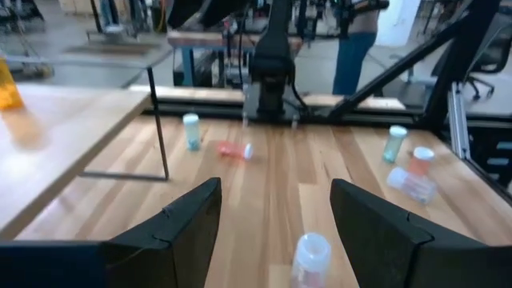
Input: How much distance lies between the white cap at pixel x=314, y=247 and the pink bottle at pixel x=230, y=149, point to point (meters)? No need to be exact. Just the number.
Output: 0.27
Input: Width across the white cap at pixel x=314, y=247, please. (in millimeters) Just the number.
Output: 31
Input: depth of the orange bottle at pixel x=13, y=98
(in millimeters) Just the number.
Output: 272
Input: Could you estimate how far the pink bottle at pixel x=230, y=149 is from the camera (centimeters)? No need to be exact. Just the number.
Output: 48
